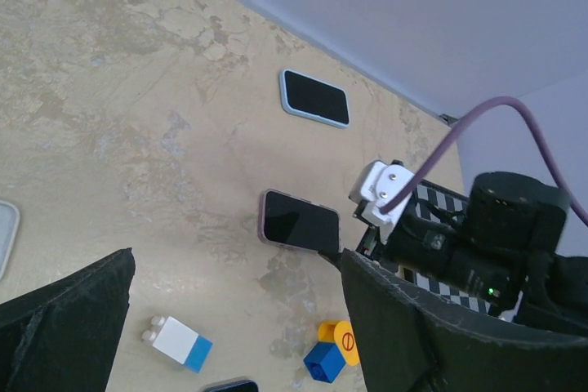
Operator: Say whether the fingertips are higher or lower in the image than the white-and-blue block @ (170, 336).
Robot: In the image, the fingertips appear higher than the white-and-blue block @ (170, 336).
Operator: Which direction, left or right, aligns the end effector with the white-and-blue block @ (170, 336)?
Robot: Left, that's it.
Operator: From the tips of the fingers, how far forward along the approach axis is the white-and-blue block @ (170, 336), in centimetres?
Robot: Roughly 4.6 cm.
